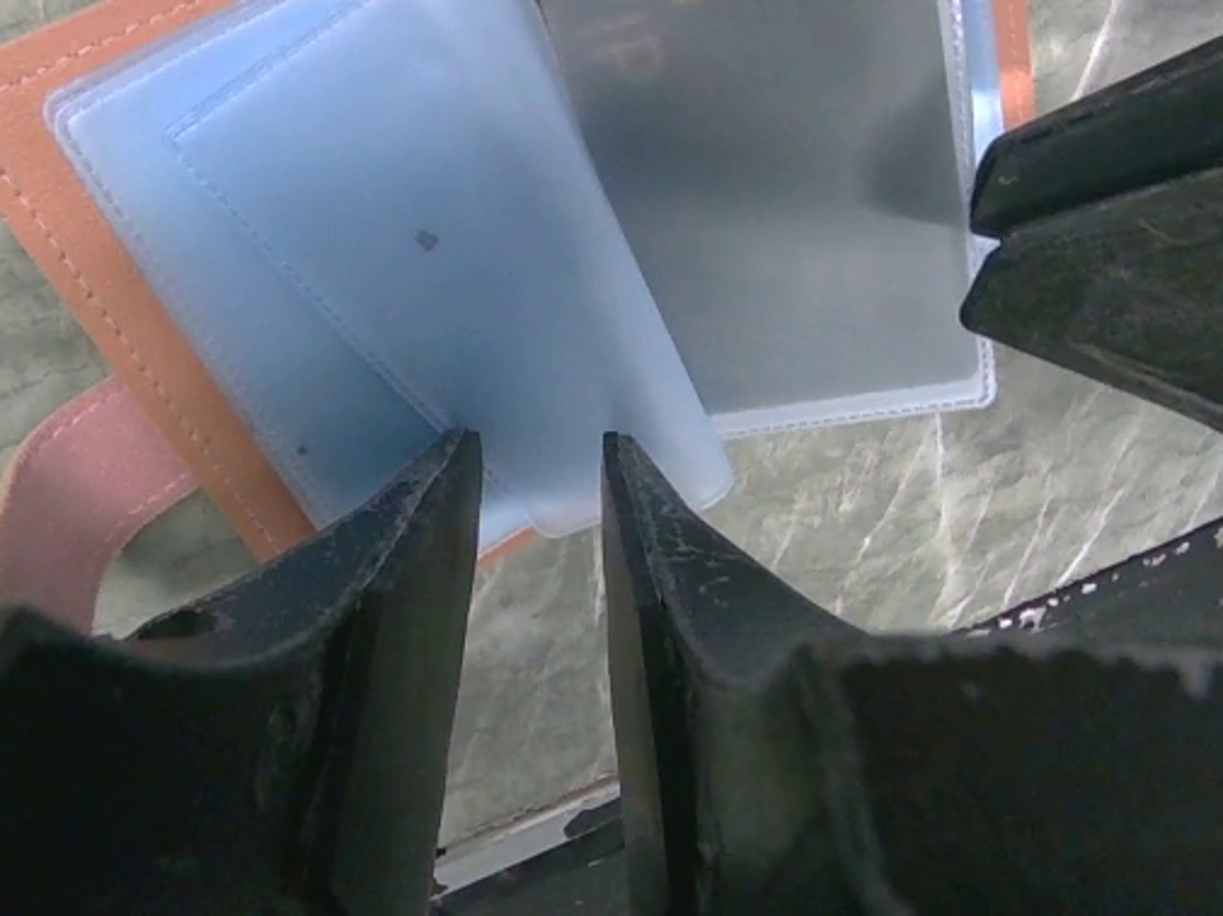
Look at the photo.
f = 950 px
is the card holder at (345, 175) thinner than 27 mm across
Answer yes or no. No
